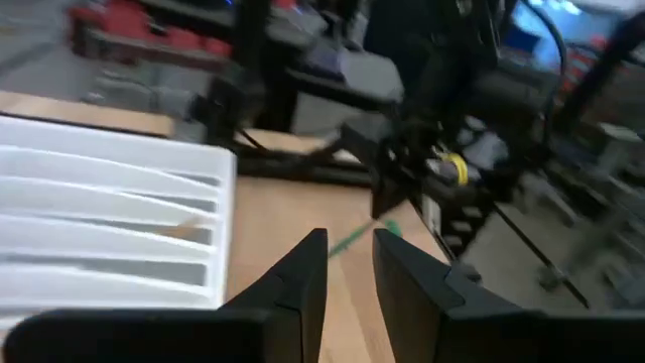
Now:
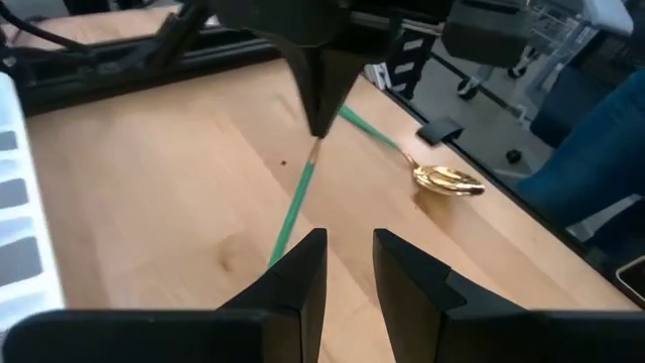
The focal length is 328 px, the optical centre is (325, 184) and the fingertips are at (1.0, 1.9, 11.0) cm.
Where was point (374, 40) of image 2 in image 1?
[409, 181]
